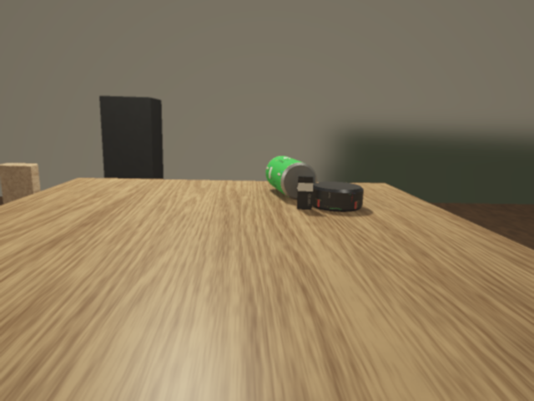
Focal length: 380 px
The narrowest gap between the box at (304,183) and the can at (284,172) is 6 centimetres.
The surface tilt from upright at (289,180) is 0 degrees.
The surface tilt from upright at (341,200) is 0 degrees.
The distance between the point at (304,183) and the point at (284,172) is 7 centimetres.
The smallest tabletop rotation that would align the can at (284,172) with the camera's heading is 14 degrees.
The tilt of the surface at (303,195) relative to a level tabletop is 90 degrees.
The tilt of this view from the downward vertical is 78 degrees.
